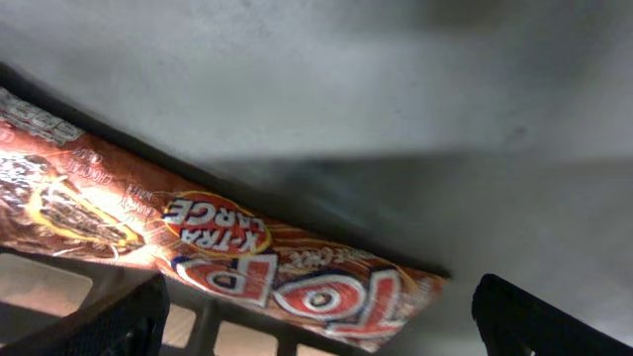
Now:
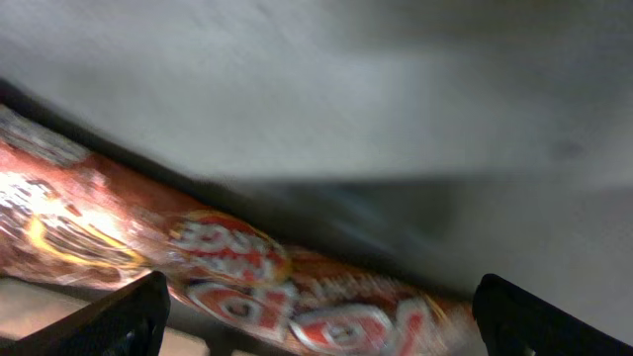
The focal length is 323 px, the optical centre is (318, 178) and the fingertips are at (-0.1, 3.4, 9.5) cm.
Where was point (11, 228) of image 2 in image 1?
[12, 204]
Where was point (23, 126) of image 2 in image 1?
[20, 106]
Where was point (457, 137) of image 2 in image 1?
[427, 119]
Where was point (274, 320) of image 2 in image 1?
[257, 290]
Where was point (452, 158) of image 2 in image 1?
[423, 138]
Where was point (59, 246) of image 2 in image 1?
[56, 221]
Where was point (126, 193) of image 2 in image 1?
[120, 171]
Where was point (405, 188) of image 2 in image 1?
[380, 165]
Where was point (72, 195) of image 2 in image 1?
[68, 171]
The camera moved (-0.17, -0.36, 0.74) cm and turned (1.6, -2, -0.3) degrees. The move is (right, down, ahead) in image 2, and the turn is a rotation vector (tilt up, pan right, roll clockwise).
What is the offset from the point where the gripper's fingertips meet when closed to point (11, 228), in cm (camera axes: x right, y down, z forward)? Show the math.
In image 1: (12, 204)
Lens distortion: small
With the camera's turn undone = (12, 204) rotated by (-1.6, 2, 0.3) degrees = (32, 211)
Parallax in x = 32 - 11 = 21 px
Pixels from centre = 32 - 318 = -286 px
Depth = (focal length · move right - pixels from centre · move ahead) / parallax = (323 · (-0.17) - (-286) · 0.74) / 21 = (-54.91 - (-211.64)) / 21 = 156.73 / 21 = 7.5 cm
Right of the camera = (x - centre x) · depth / focal length = (11 - 318) · 7.5 / 323 = -7.1 cm
Down from the camera = (y - centre y) · depth / focal length = (228 - 178) · 7.5 / 323 = 1.2 cm
Offset = (right, down, depth) - fingertips = (-7.1, 1.2, 7.5) - (-0.1, 3.4, 9.5) = (-7.0, -2.2, -2.0) cm
Would the fingertips close on that exact spot? no
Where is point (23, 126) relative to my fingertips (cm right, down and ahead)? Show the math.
In image 1: (20, 106)
Lens distortion: small
With the camera's turn undone = (20, 106) rotated by (-1.6, 2, 0.3) degrees = (42, 116)
Parallax in x = 42 - 23 = 19 px
Pixels from centre = 42 - 318 = -276 px
Depth = (focal length · move right - pixels from centre · move ahead) / parallax = (323 · (-0.17) - (-276) · 0.74) / 19 = (-54.91 - (-204.24)) / 19 = 149.33 / 19 = 7.9 cm
Right of the camera = (x - centre x) · depth / focal length = (23 - 318) · 7.9 / 323 = -7.2 cm
Down from the camera = (y - centre y) · depth / focal length = (126 - 178) · 7.9 / 323 = -1.3 cm
Offset = (right, down, depth) - fingertips = (-7.2, -1.3, 7.9) - (-0.1, 3.4, 9.5) = (-7.1, -4.7, -1.6) cm
Would the fingertips close on that exact spot? no
